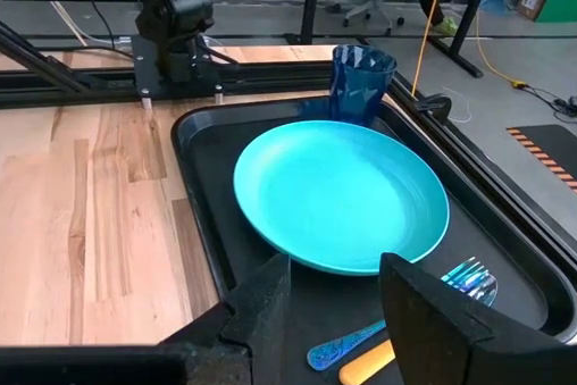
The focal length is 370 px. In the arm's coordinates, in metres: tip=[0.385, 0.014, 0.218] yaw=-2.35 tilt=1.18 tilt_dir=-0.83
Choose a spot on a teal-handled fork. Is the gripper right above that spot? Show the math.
Teal-handled fork: pixel (349, 343)
Going straight down, the gripper lands: below the picture
Error right in the picture ≈ 0.055 m
Error up in the picture ≈ 0.087 m
Picture right, in the arm's axes = (cos(yaw), sin(yaw)) = (cos(-2.35), sin(-2.35)) = (-0.703, -0.711)
Picture up, in the arm's axes = (-sin(yaw), cos(yaw)) = (0.711, -0.703)
Move = error right × picture right + error up × picture up = 0.055 × (-0.703, -0.711) + 0.087 × (0.711, -0.703) = (0.023, -0.100) m
New position = tip + move = (0.385, 0.014) + (0.023, -0.100) = (0.408, -0.086) m
Length of the move = √(0.023² + (-0.100)²) = 0.103 m
Lined up (within 0.02 m)? 0.103 ≥ 0.02, so no
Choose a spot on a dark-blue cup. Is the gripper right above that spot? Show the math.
Dark-blue cup: pixel (362, 83)
Going straight down, the gripper lands: below the picture
Error right in the picture ≈ 0.082 m
Error up in the picture ≈ 0.404 m
Picture right, in the arm's axes = (cos(yaw), sin(yaw)) = (cos(-2.35), sin(-2.35)) = (-0.703, -0.711)
Picture up, in the arm's axes = (-sin(yaw), cos(yaw)) = (0.711, -0.703)
Move = error right × picture right + error up × picture up = 0.082 × (-0.703, -0.711) + 0.404 × (0.711, -0.703) = (0.230, -0.342) m
New position = tip + move = (0.385, 0.014) + (0.230, -0.342) = (0.615, -0.328) m
Length of the move = √(0.230² + (-0.342)²) = 0.412 m
Lined up (within 0.02 m)? 0.412 ≥ 0.02, so no
